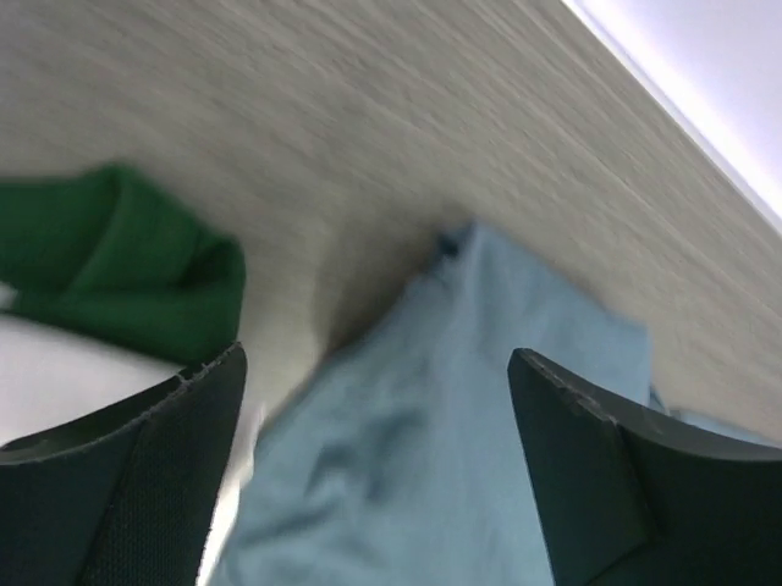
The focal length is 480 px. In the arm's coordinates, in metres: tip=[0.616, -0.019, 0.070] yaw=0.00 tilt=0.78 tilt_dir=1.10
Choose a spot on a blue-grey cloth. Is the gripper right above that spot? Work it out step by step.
Blue-grey cloth: at (464, 402)
Going straight down, the gripper lands at: (336, 322)
Gap right in the picture ~ 0.062 m
Gap up in the picture ~ -0.045 m
Picture right, in the arm's axes = (cos(yaw), sin(yaw)) = (cos(0.00), sin(0.00)) = (1.000, 0.000)
Picture up, in the arm's axes = (-sin(yaw), cos(yaw)) = (0.000, 1.000)
Move = gap right * picture right + gap up * picture up = 0.062 * (1.000, 0.000) + (-0.045) * (0.000, 1.000) = (0.062, -0.045) m
New position = tip + move = (0.616, -0.019) + (0.062, -0.045) = (0.678, -0.064) m
Length of the move = sqrt(0.062**2 + (-0.045)**2) = 0.077 m
Lined up (within 0.02 m)? 0.077 >= 0.02, so no
